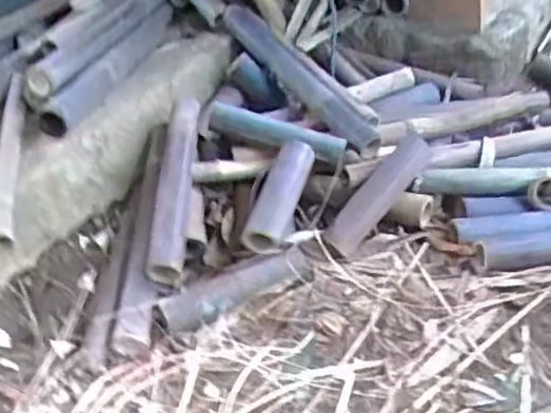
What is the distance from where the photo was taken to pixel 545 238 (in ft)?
4.71

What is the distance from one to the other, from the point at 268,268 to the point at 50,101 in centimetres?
59.7

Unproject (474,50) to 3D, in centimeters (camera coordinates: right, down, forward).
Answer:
(62.4, -49.1, 201.7)

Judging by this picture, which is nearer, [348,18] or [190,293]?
[190,293]

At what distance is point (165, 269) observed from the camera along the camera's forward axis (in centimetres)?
135.3

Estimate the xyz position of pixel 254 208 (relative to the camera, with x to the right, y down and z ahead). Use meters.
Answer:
(-0.054, 0.004, 1.687)

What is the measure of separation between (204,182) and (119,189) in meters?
0.21

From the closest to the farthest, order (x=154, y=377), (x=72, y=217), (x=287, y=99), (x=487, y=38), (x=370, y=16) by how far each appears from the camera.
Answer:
(x=154, y=377), (x=72, y=217), (x=287, y=99), (x=487, y=38), (x=370, y=16)

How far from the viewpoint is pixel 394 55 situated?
2001mm

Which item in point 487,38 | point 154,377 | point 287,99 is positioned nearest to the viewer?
point 154,377

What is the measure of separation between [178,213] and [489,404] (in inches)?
29.02

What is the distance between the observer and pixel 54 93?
142.9cm

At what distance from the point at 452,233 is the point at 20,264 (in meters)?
0.94

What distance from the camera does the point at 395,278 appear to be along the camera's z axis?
140.1cm

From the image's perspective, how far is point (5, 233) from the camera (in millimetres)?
1156

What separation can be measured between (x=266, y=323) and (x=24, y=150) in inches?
24.71

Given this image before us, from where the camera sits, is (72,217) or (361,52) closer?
(72,217)

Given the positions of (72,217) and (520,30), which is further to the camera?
(520,30)

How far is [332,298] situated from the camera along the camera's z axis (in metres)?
1.36

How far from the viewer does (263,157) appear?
158.9cm

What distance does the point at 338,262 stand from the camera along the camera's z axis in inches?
56.60

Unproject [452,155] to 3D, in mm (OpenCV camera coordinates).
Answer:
(454, -131, 1651)

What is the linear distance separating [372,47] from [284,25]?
0.40 meters
